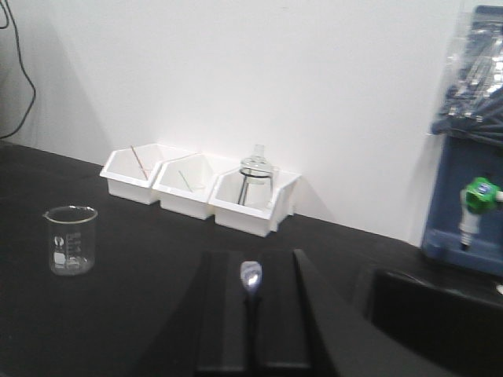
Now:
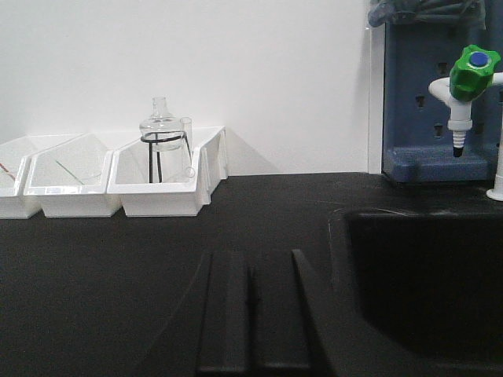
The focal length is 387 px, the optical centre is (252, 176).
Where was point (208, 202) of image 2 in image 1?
[275, 229]
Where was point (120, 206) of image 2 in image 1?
[213, 214]
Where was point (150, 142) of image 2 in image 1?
[245, 175]
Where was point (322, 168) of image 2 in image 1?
[371, 228]
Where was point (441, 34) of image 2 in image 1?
[491, 152]
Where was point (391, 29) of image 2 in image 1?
[448, 138]
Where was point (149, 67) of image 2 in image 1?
[258, 118]
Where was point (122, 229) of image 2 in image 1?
[210, 231]
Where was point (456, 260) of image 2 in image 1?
[453, 330]
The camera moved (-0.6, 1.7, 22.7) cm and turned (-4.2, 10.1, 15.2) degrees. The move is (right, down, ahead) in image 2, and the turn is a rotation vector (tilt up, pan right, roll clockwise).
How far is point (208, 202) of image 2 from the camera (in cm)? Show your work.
Match in image 1: (275, 229)
Lens distortion: small
Corrected for the turn = (275, 229) rotated by (4.2, -10.1, -15.2) degrees = (217, 202)
Parallax in x = 217 - 208 = 9 px, too small to triangulate
Depth by eye: about 69.8 cm
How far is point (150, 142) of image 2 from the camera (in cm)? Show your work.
Match in image 1: (245, 175)
Lens distortion: small
Corrected for the turn = (245, 175) rotated by (4.2, -10.1, -15.2) degrees = (173, 158)
Parallax in x = 173 - 150 = 23 px
Pixels from centre = 173 - 252 = -79 px
Depth = (focal length * move right - pixels from centre * move ahead) / parallax = (387 * (-0.6) - (-79) * 22.7) / 23 = (-232.2 - (-1793.3)) / 23 = 1561.1 / 23 = 67.9 cm
